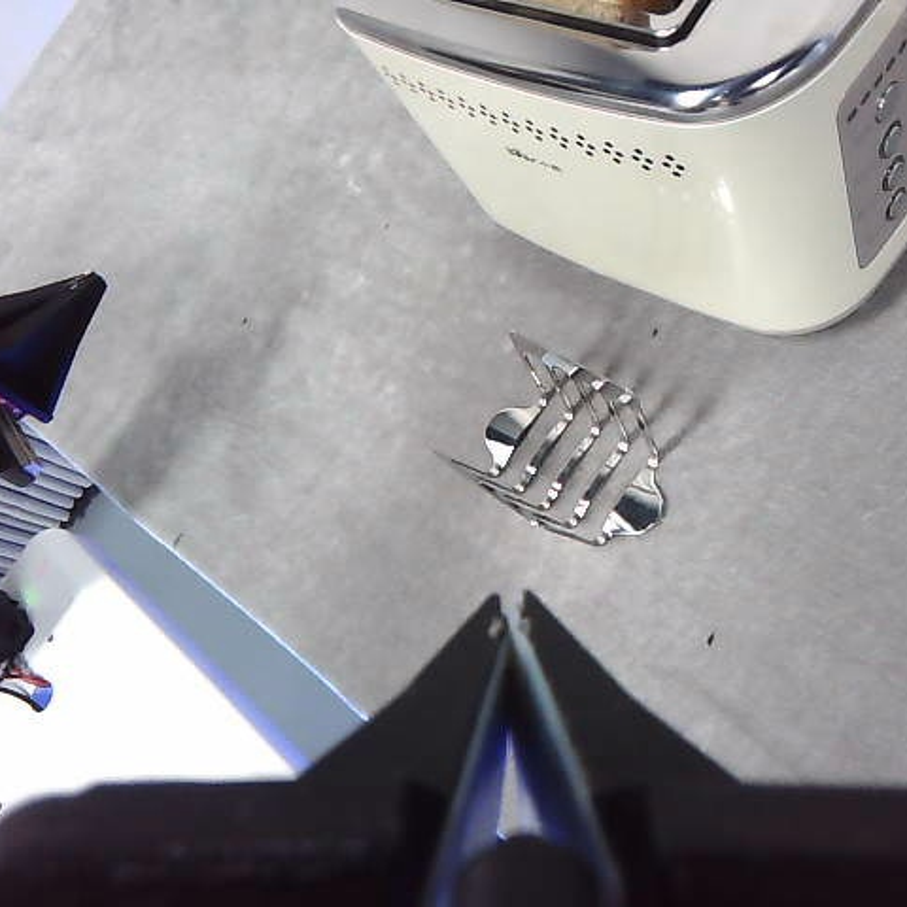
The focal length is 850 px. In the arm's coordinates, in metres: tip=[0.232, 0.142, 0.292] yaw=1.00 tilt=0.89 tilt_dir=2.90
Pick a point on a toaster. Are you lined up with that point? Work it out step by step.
Toaster: at (737, 159)
Going straight down, the gripper lands at: (758, 800)
Error right in the picture ≈ 0.036 m (measured in the arm's xy plane; from this camera angle, the point appears left of the landing spot)
Error up in the picture ≈ 0.188 m
Picture right, in the arm's axes = (cos(yaw), sin(yaw)) = (cos(1.00), sin(1.00)) = (0.540, 0.841)
Picture up, in the arm's axes = (-sin(yaw), cos(yaw)) = (-0.841, 0.540)
Move = error right × picture right + error up × picture up = 0.036 × (0.540, 0.841) + 0.188 × (-0.841, 0.540) = (-0.139, 0.132) m
New position = tip + move = (0.232, 0.142) + (-0.139, 0.132) = (0.093, 0.274) m
Distance to move = √((-0.139)² + 0.132²) = 0.192 m
Lined up (within 0.02 m)? 0.192 ≥ 0.02, so no
